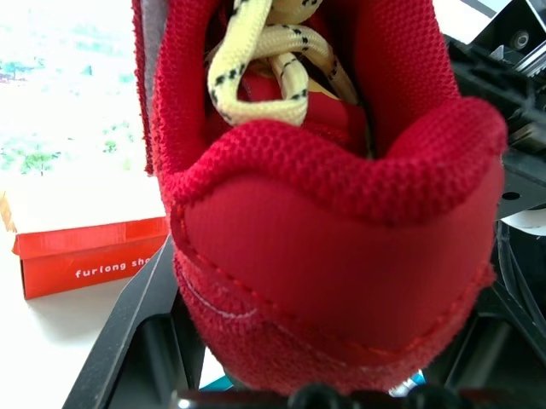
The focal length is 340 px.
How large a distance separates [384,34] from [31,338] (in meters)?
0.387

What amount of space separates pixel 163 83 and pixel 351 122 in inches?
1.47

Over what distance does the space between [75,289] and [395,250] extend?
1.388 feet

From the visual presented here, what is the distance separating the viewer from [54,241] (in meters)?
0.346

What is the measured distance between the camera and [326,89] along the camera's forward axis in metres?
0.071

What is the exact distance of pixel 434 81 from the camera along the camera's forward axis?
0.061 metres

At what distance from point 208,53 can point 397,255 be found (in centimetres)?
4.7

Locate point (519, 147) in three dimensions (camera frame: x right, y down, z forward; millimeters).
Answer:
(71, -17, 94)

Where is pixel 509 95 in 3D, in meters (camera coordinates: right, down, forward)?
(0.066, -0.031, 0.092)

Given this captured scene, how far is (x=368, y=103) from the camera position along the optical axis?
7.0cm

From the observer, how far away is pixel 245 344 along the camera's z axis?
57 millimetres

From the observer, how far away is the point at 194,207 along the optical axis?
54mm

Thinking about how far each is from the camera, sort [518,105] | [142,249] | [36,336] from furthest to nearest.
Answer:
1. [142,249]
2. [36,336]
3. [518,105]

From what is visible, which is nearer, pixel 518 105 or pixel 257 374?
pixel 257 374

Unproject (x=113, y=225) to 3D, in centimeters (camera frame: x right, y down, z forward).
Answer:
(-17.8, 2.2, 38.0)

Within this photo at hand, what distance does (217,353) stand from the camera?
62 millimetres

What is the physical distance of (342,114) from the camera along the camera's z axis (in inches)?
2.68

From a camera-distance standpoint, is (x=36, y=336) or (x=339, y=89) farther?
(x=36, y=336)

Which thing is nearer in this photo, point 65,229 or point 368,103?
point 368,103

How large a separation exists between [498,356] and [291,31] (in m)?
0.073

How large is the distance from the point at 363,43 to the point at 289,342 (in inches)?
2.25

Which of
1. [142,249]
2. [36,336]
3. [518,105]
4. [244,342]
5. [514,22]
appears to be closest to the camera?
[244,342]

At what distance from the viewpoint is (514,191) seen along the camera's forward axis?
4.10 inches
